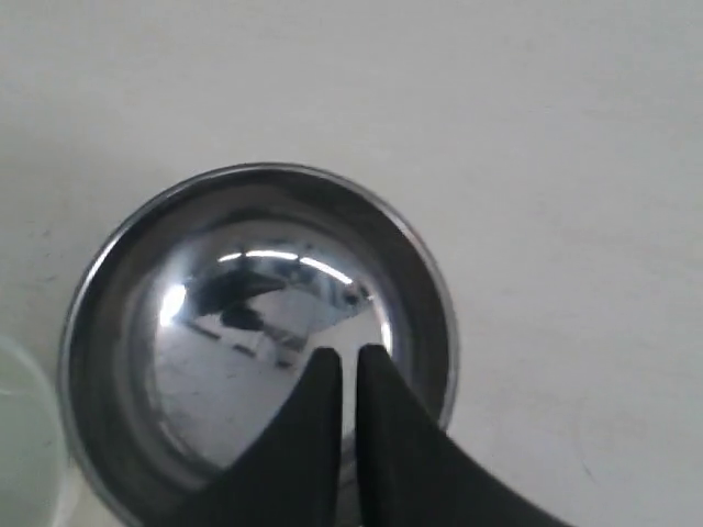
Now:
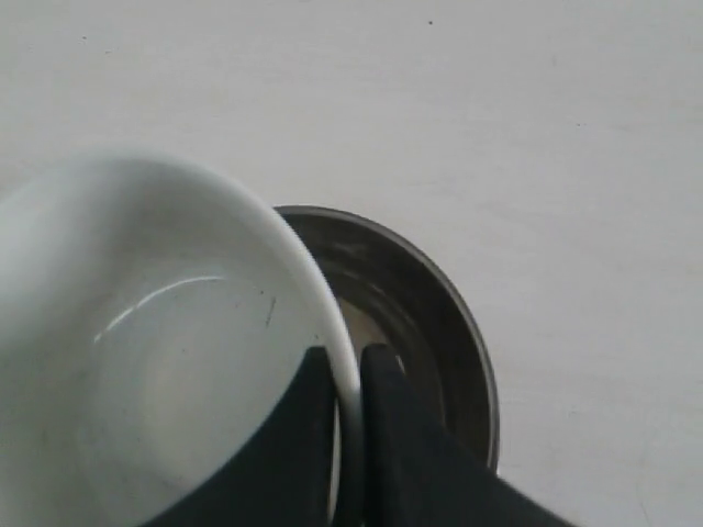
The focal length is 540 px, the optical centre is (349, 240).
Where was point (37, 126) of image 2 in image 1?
[35, 50]
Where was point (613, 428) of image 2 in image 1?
[551, 377]
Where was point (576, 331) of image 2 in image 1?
[530, 292]
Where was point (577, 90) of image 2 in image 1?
[558, 75]
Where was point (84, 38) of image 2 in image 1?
out of view
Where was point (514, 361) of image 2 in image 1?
[473, 314]
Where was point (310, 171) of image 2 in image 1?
[303, 124]
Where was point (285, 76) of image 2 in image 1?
[285, 28]
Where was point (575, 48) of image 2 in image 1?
[561, 35]
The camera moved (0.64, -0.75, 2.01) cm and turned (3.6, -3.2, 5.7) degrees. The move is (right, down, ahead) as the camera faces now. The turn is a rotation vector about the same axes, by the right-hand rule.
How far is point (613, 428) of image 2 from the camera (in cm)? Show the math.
Match in image 1: (551, 377)
Lens distortion: small
With the camera's turn undone = (551, 377) rotated by (-3.6, 3.2, -5.7) degrees = (605, 394)
Shift in y = 394 - 428 = -34 px
Pixels from centre = 394 - 240 = 154 px
Depth = (focal length * move down - pixels from centre * move ahead) / shift = (540 * (-0.75) - 154 * 2.01) / (-34) = (-405 - 309.54) / (-34) = -714.54 / (-34) = 21.0 cm
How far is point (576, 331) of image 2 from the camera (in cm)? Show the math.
Match in image 1: (530, 292)
Lens distortion: small
With the camera's turn undone = (530, 292) rotated by (-3.6, 3.2, -5.7) degrees = (572, 308)
Shift in y = 308 - 331 = -23 px
Pixels from centre = 308 - 240 = 68 px
Depth = (focal length * move down - pixels from centre * move ahead) / shift = (540 * (-0.75) - 68 * 2.01) / (-23) = (-405 - 136.68) / (-23) = -541.68 / (-23) = 23.6 cm
